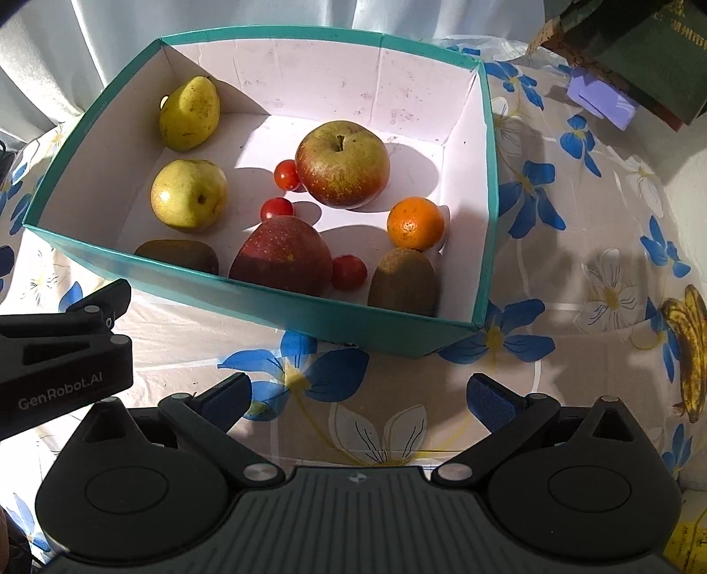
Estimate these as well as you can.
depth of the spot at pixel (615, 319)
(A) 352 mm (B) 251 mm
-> (B) 251 mm
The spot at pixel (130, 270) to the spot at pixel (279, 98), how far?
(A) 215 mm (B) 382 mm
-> (A) 215 mm
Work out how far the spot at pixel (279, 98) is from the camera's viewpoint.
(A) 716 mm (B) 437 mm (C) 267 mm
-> (C) 267 mm
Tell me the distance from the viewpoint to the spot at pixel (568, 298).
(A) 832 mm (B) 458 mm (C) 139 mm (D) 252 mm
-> (D) 252 mm
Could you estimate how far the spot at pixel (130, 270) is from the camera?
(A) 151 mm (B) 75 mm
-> (A) 151 mm
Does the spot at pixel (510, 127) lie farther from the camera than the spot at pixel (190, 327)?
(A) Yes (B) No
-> (A) Yes
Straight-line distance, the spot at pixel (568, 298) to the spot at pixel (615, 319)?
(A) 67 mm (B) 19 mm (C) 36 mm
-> (A) 67 mm
